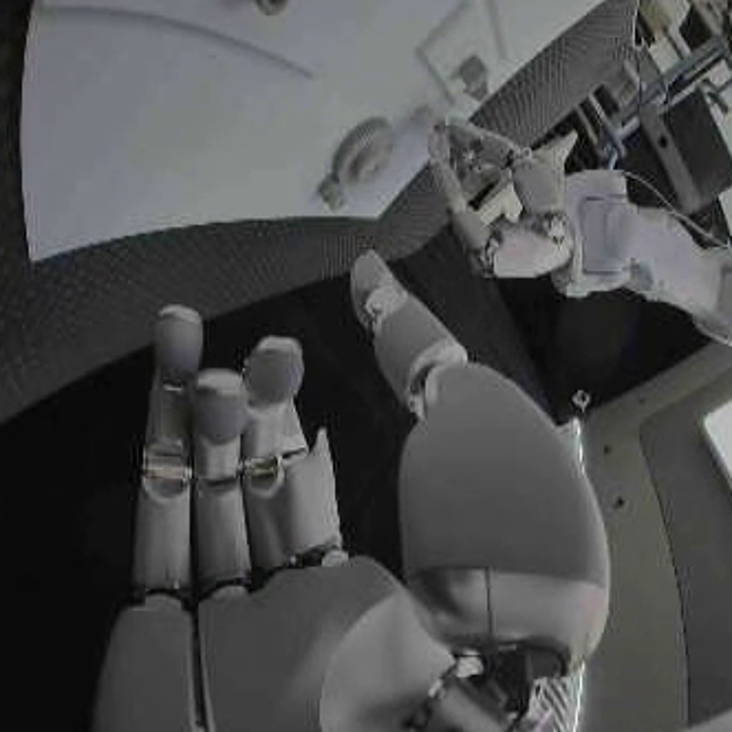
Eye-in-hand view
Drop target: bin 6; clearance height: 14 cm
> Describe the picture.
A robotic hand with its fingers extended fills the foreground, with a second robotic hand and a pale surface holding a few small objects beyond it.
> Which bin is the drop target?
Bin 6
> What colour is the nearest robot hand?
Grey
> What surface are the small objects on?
They are on a flat, pale white or light grey surface with a dark textured edge.
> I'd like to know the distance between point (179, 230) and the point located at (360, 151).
14.9 cm
